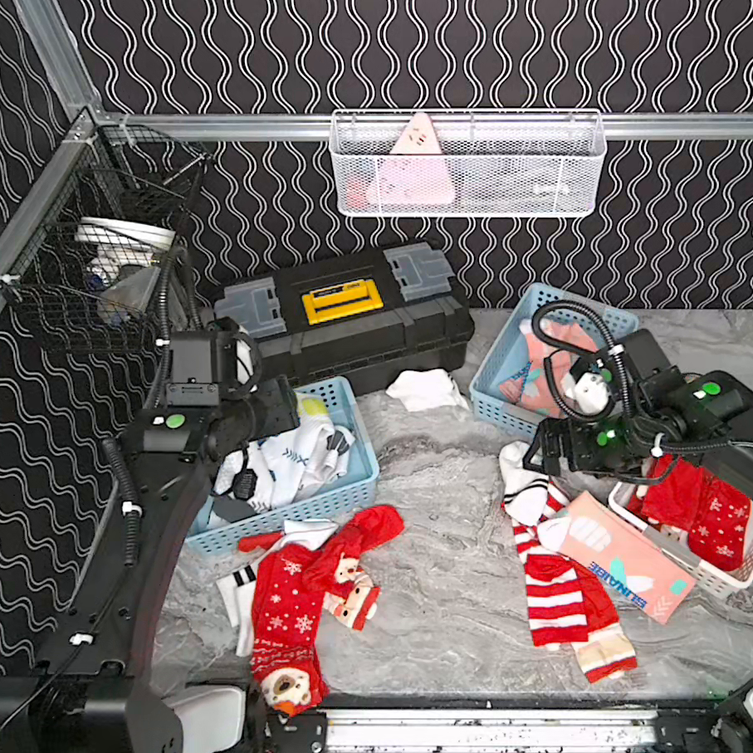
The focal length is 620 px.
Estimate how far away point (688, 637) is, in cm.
84.7
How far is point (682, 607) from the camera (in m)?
0.85
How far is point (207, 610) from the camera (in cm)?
86.8
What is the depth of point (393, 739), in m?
0.78
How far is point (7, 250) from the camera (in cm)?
74.7
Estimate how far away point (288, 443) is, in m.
0.96
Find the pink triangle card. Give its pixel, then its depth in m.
(415, 173), 0.882 m
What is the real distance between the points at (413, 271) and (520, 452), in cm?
34.8
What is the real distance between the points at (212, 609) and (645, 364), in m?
0.67
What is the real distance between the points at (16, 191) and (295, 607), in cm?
65.4
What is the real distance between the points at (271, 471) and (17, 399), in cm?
33.9
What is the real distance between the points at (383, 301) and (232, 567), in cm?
46.3
